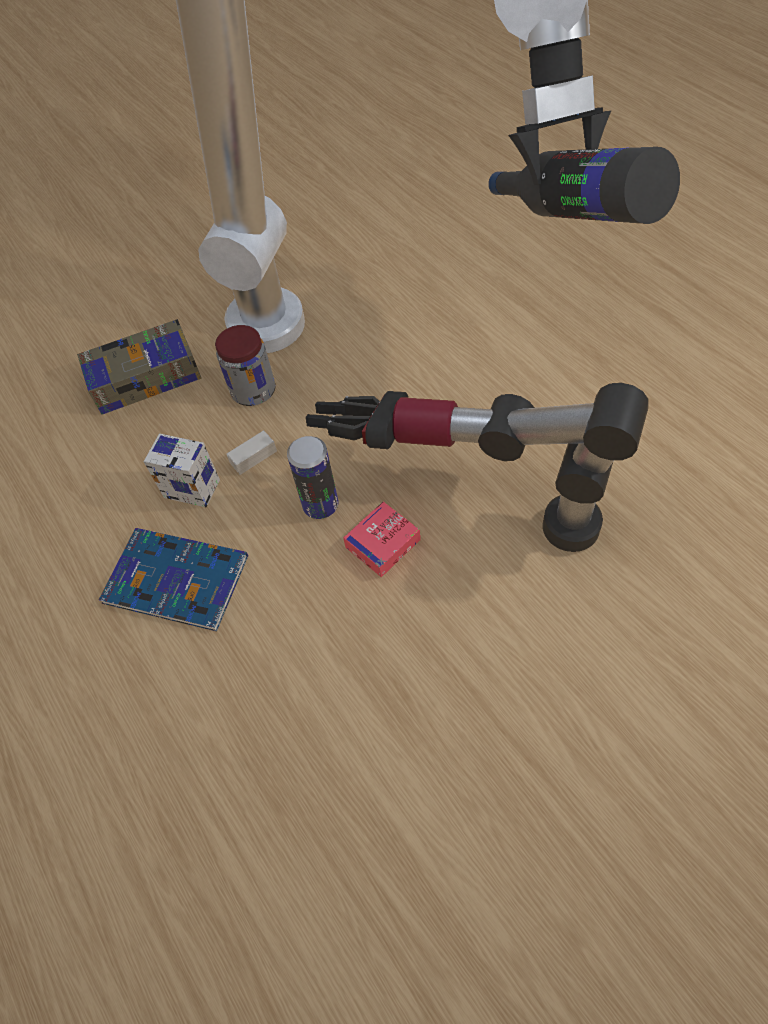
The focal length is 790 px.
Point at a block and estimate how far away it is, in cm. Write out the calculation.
Pixel: (251, 452)
Edge pixels: (232, 464), (271, 440)
Size in the image = sqrt((271 - 232)^2 + (464 - 440)^2) = 46 px
True size: about 6.9 cm
Depth = focal length * true size / size in the image = 790 * 6.9 / 46 = 118.5 cm
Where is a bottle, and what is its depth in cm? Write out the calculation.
Pixel: (597, 184)
Edge pixels: (584, 149), (584, 218)
Size in the image = 218 - 149 = 69 px
True size: about 7.5 cm
Depth = focal length * true size / size in the image = 790 * 7.5 / 69 = 85.9 cm
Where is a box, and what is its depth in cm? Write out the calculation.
Pixel: (182, 470)
Edge pixels: (144, 461), (218, 478)
Size in the image = sqrt((218 - 144)^2 + (478 - 461)^2) = 76 px
True size: about 11.3 cm
Depth = focal length * true size / size in the image = 790 * 11.3 / 76 = 117.5 cm
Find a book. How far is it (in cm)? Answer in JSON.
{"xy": [175, 578], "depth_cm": 108.1}
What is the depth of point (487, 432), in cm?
98.6
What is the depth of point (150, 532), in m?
1.125
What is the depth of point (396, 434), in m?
1.035
